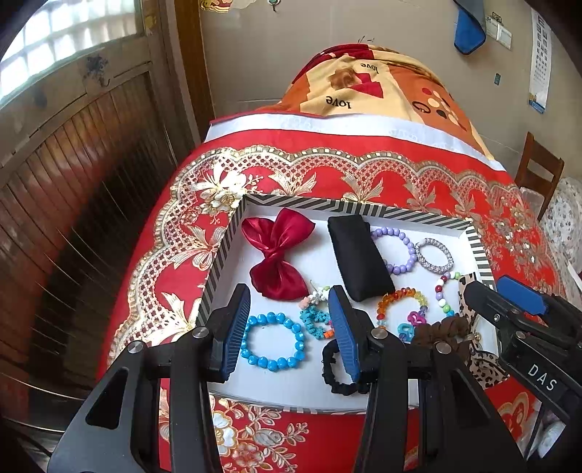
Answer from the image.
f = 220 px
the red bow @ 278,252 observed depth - 24 centimeters
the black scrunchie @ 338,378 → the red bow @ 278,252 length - 14 centimeters
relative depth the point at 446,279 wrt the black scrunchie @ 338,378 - 5 centimeters
